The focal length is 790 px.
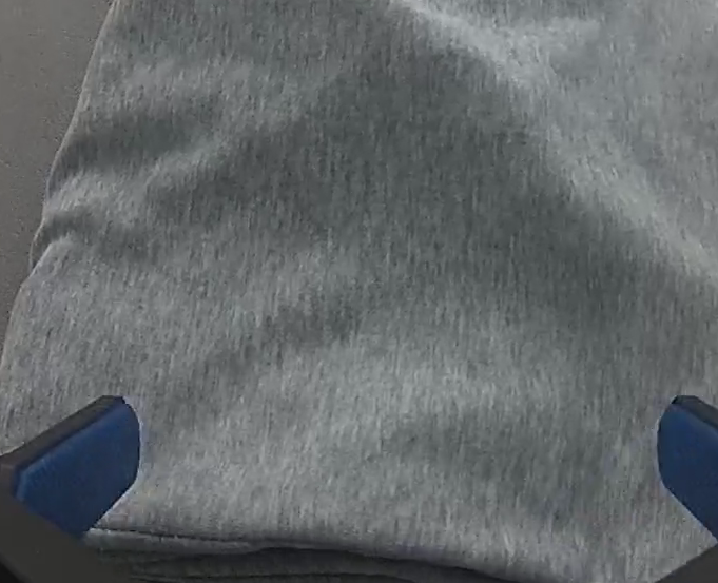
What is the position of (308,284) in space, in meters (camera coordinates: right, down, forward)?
(-0.012, -0.002, 0.188)

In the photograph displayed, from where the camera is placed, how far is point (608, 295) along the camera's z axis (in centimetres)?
17.9

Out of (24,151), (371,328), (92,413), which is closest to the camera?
(92,413)

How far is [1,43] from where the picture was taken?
0.793 ft

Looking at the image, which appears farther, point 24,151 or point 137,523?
point 24,151

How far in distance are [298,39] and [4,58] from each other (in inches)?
4.45

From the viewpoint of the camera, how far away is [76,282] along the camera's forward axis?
18.7 centimetres

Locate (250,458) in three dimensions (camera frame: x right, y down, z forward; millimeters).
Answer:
(-24, 37, 172)

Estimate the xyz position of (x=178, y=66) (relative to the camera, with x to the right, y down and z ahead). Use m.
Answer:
(-0.048, -0.059, 0.201)

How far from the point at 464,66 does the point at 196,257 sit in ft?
0.264

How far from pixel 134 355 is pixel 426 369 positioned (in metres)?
0.068

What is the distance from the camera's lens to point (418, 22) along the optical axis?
7.49 inches

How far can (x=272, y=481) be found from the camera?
168 mm

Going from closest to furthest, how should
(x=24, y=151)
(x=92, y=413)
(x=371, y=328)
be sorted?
(x=92, y=413), (x=371, y=328), (x=24, y=151)

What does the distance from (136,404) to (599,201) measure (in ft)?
0.388

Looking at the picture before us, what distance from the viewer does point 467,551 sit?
161 millimetres

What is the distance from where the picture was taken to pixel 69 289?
0.186 m

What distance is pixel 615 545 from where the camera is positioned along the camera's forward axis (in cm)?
17.0

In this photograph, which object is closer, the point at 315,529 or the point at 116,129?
the point at 315,529

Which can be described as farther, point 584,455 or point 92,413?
point 584,455

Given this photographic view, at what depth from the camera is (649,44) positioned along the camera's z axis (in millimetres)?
214

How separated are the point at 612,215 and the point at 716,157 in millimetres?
49

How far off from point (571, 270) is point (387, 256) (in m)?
0.044
